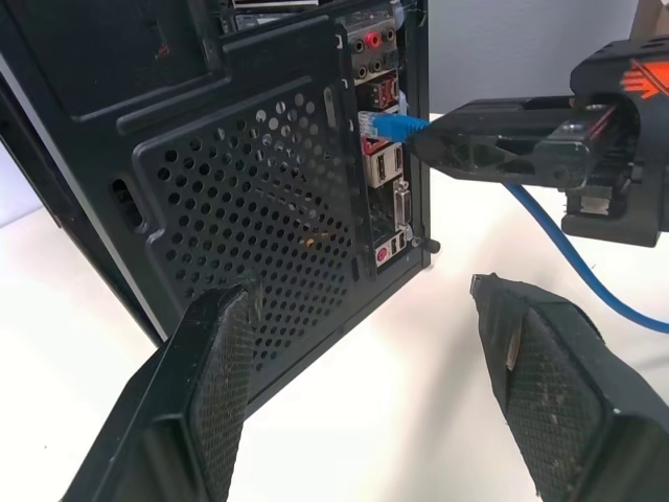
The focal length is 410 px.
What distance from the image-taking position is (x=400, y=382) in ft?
0.793

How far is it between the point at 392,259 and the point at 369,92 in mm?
115

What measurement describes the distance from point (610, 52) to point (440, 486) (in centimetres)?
18.7

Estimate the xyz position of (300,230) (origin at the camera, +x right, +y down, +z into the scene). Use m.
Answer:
(-0.017, -0.012, 0.212)

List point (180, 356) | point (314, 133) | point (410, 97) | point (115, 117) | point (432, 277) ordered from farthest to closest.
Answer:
point (432, 277), point (410, 97), point (314, 133), point (115, 117), point (180, 356)

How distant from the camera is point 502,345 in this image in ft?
0.284

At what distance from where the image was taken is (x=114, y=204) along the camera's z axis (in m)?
0.145

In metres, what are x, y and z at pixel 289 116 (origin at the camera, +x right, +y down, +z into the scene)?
(-0.020, -0.061, 0.183)

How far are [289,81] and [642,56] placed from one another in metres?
0.123

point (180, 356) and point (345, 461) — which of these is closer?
point (180, 356)

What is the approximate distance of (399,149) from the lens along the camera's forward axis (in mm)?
247

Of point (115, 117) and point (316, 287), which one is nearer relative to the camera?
point (115, 117)

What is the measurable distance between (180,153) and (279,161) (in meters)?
0.047

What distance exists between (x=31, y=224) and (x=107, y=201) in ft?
1.388

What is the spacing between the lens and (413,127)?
0.187 m

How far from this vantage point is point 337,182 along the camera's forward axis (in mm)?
219

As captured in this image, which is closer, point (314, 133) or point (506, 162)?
point (506, 162)

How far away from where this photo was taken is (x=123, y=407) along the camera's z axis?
62 mm

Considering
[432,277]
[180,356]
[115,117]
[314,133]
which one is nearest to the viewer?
[180,356]

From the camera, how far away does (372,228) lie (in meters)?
0.257

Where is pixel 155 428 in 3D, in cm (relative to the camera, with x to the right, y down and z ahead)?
(-2.5, 2.5, 5.8)

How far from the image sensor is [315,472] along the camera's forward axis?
0.676 feet

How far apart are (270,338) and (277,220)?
0.068 meters
